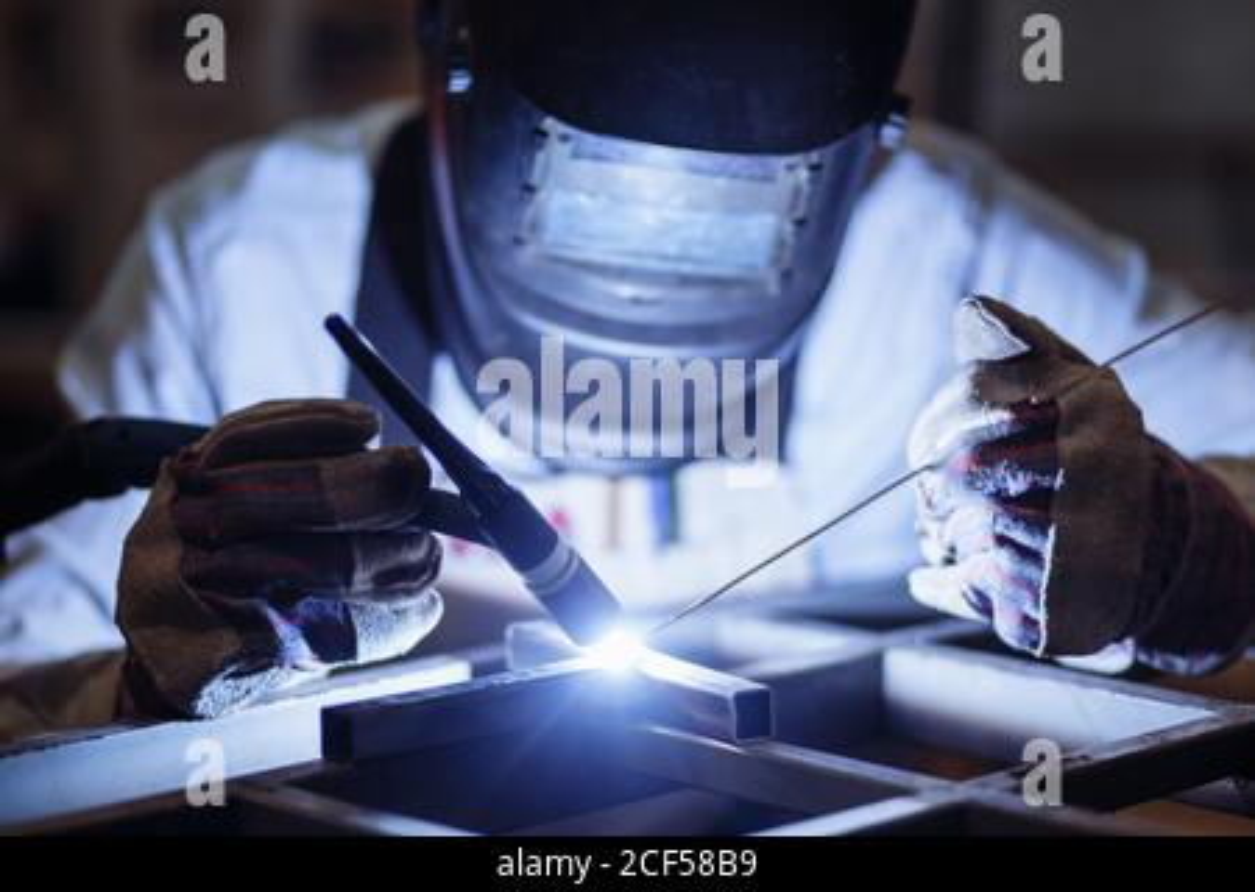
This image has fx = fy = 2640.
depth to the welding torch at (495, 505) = 4.0 feet
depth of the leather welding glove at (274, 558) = 4.1 feet
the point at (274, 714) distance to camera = 4.1 feet
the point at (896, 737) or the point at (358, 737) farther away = The point at (896, 737)
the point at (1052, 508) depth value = 4.1 feet
